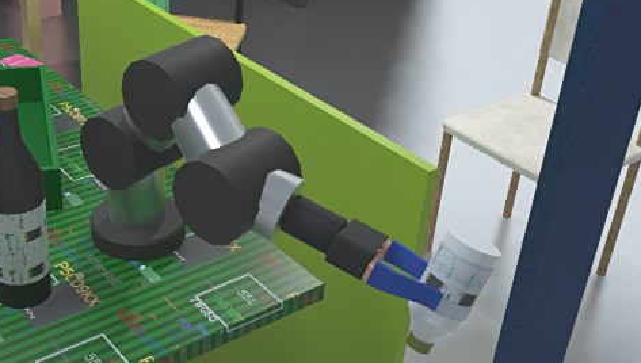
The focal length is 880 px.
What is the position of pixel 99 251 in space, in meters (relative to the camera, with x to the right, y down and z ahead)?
(-0.324, 0.103, 1.270)

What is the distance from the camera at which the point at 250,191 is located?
1.00m

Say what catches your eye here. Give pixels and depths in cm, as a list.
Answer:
- bottle (15, 211): 106.6 cm

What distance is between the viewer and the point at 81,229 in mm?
1313

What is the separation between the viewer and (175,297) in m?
1.20

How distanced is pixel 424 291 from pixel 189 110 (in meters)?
0.36

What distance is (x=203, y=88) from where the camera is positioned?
1089 mm

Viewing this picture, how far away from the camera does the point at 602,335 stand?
8.465ft

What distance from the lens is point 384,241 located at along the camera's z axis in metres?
1.05

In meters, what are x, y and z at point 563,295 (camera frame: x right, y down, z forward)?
(0.582, 0.276, 2.188)

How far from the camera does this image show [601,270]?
2819mm

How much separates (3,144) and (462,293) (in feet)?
1.87

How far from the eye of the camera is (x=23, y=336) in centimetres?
109.8
